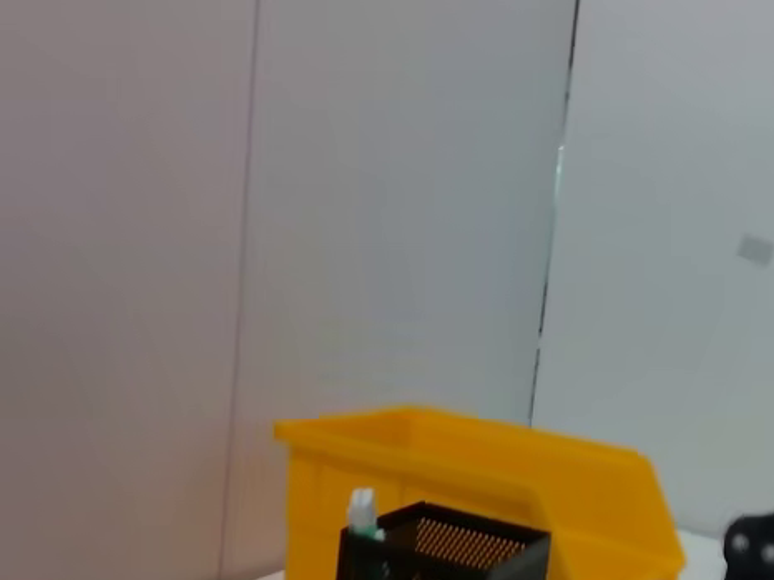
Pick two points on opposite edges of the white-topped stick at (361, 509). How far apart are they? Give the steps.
Real size ≈ 1.8 cm
Edges: (361, 489), (361, 532)
Size in pixels = 532 − 489 = 43 px
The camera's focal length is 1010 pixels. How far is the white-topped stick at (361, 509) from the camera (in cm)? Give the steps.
Distance from the camera = focal length × real size / size in pixels = 1010 × 1.8 / 43 = 42.3 cm
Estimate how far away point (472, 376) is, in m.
0.895
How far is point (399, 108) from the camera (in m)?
0.743
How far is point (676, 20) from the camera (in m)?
0.905
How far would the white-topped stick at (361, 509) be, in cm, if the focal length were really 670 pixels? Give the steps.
Distance from the camera = focal length × real size / size in pixels = 670 × 1.8 / 43 = 28.0 cm
